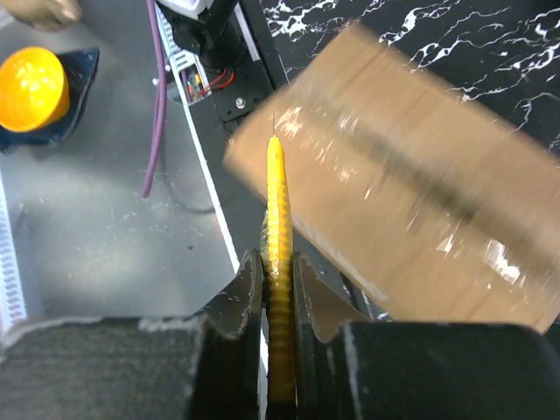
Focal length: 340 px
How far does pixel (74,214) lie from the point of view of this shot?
515 mm.
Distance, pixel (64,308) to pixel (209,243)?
246 mm.
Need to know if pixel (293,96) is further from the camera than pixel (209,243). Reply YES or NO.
NO.
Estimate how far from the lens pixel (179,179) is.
484 mm.
